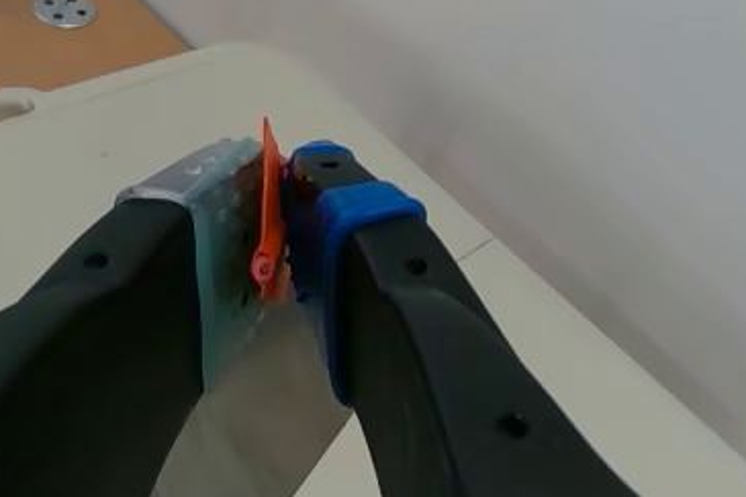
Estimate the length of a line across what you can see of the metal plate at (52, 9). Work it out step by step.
True span ≈ 7.2 cm
Edges: (33, 10), (95, 10)
Span in the image = 95 - 33 = 62 px
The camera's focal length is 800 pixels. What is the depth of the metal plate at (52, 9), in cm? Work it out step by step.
Distance from the camera = focal length * true span / span in the image = 800 * 7.2 / 62 = 92.9 cm
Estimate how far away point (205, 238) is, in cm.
10.6
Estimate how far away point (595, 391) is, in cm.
50.5
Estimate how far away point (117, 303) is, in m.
0.08
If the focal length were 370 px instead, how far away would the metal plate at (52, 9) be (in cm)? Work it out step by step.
Distance from the camera = focal length * true span / span in the image = 370 * 7.2 / 62 = 43.0 cm
